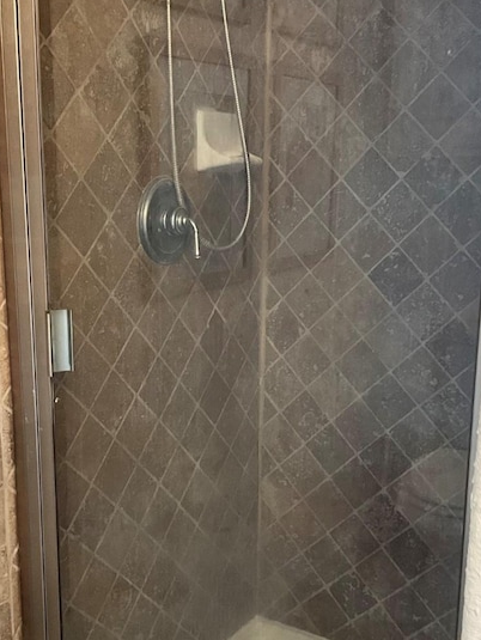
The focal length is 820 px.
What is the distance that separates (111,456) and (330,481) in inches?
22.3

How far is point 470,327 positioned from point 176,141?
2.14 feet

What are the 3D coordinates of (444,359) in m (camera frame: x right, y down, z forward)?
(0.40, 0.08, 1.64)

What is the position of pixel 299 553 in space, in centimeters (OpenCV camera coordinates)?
(14, 56, 194)

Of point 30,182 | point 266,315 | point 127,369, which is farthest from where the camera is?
point 266,315

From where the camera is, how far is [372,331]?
1.78 meters

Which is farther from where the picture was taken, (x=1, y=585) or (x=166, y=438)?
(x=166, y=438)

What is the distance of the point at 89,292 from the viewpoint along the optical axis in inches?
57.6

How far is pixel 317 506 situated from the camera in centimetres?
191

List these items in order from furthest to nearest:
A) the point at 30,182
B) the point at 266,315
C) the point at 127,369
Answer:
the point at 266,315
the point at 127,369
the point at 30,182

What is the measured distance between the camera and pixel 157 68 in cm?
155

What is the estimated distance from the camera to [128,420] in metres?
1.59

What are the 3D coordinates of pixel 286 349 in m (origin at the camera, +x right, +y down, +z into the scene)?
(0.10, 0.07, 1.88)

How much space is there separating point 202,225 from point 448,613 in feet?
2.94

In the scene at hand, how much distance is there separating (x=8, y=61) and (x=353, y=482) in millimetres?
1135

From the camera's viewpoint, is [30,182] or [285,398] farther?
[285,398]

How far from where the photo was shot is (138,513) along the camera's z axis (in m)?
1.64

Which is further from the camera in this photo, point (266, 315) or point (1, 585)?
point (266, 315)

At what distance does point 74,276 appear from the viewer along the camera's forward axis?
1.43m

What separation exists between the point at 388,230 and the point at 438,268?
15 centimetres

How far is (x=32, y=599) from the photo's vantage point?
143 cm

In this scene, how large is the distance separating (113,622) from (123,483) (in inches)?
11.1

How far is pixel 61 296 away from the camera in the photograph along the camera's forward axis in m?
1.40
